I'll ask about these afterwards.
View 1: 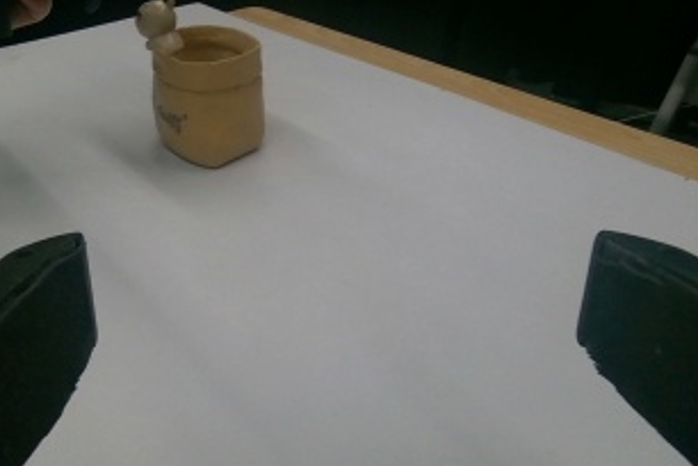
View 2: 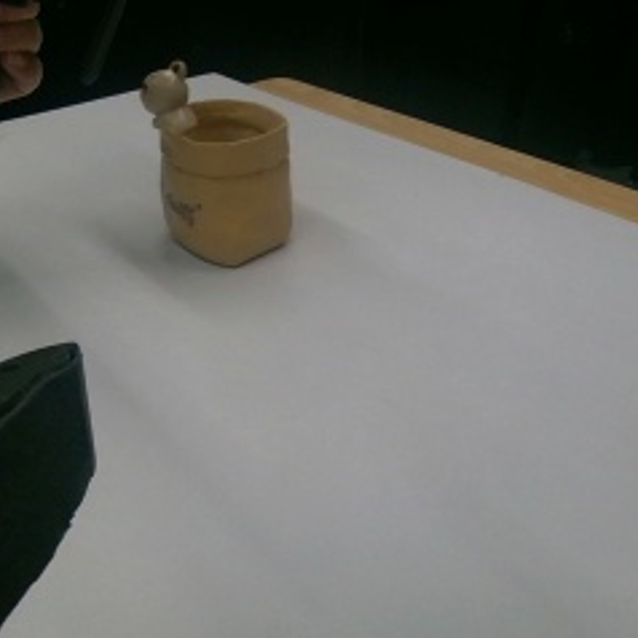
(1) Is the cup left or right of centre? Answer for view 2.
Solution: left
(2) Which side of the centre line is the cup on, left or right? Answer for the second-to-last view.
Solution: left
